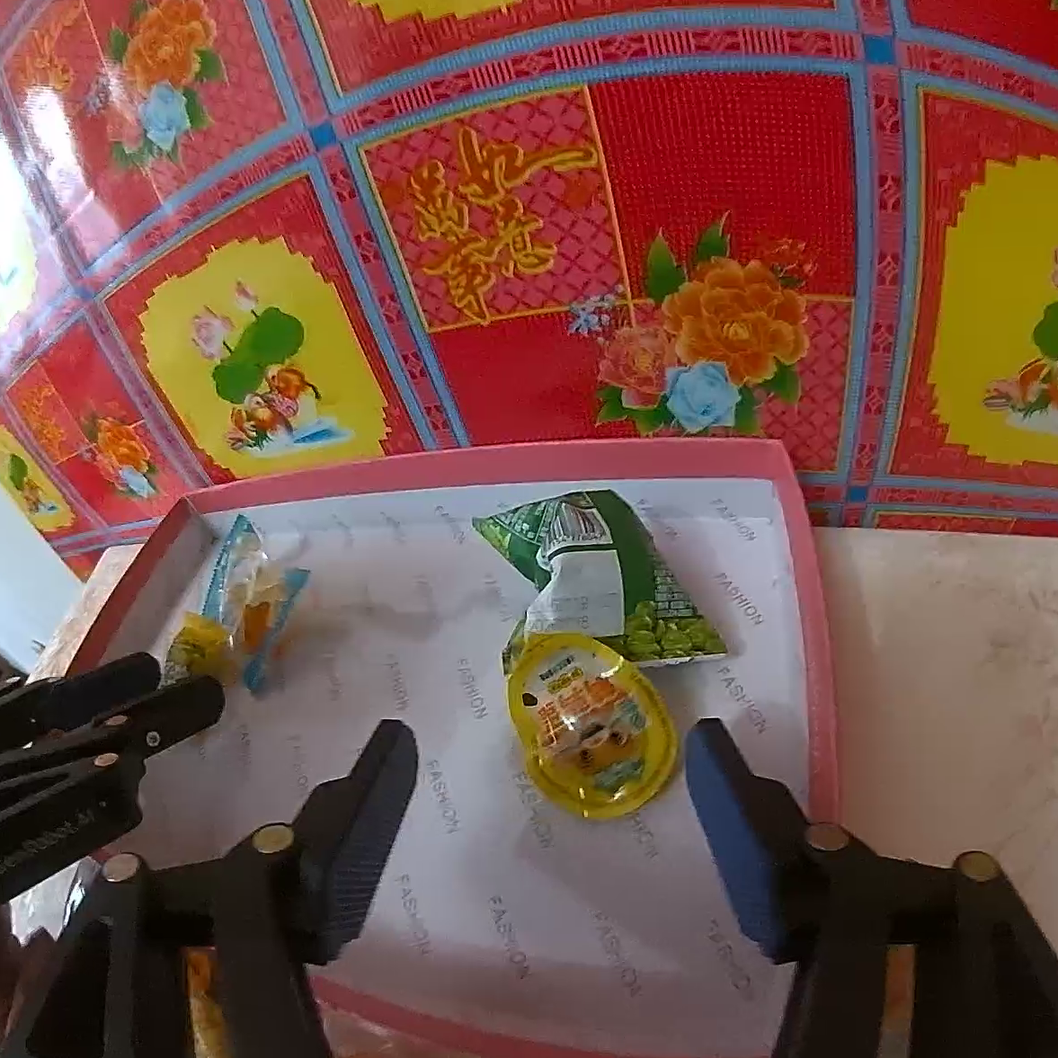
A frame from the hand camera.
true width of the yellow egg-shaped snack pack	3.6 centimetres
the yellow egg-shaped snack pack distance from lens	12.7 centimetres
